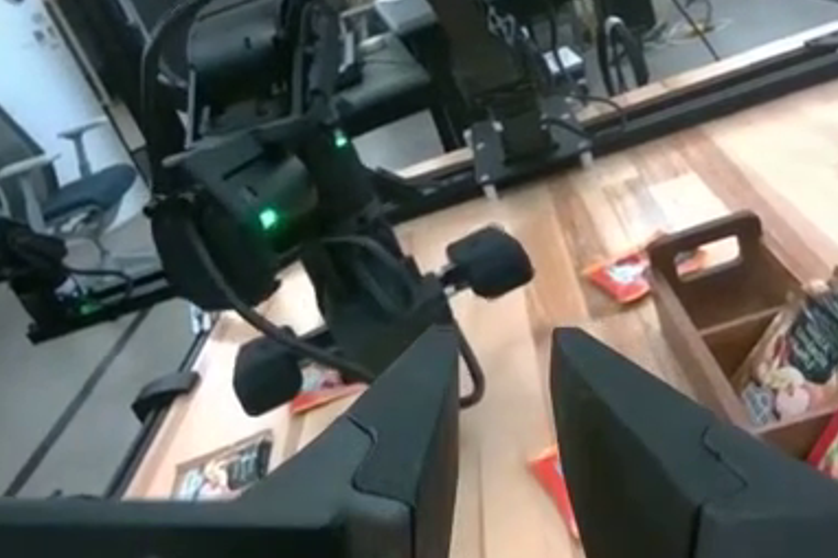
If the goal is to move the gripper toward the wooden tray located at [720, 304], is the correct sideways direction left or right?
right
Would moving the gripper ahead by 18 centimeters leave its fingertips short of the wooden tray located at [720, 304]? (Y/N)
Y
